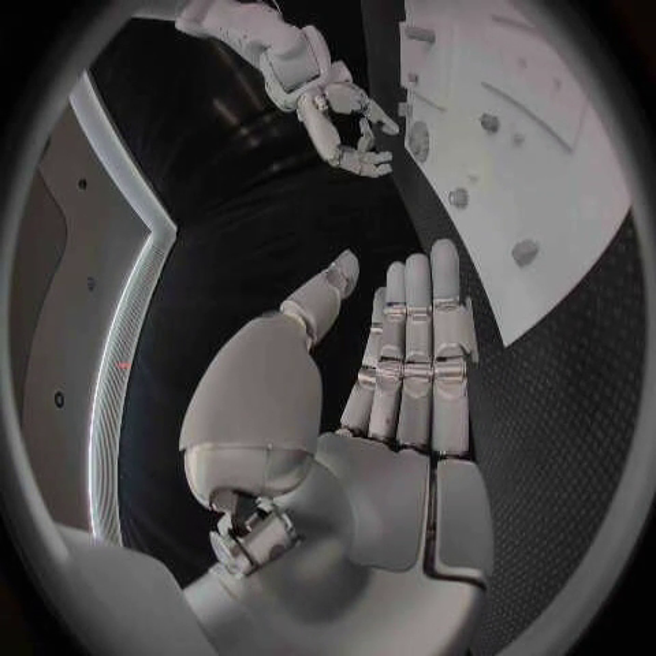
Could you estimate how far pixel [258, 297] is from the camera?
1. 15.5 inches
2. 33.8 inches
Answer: 2.
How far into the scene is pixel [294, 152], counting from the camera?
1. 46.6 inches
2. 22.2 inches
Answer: 1.
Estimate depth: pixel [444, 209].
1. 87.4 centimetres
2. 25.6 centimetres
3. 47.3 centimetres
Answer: 2.
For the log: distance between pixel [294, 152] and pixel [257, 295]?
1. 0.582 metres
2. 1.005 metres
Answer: 2.
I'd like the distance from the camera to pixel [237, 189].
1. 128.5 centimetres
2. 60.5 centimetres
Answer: 1.
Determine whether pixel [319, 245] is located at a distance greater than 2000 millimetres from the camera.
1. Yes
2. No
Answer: 2.
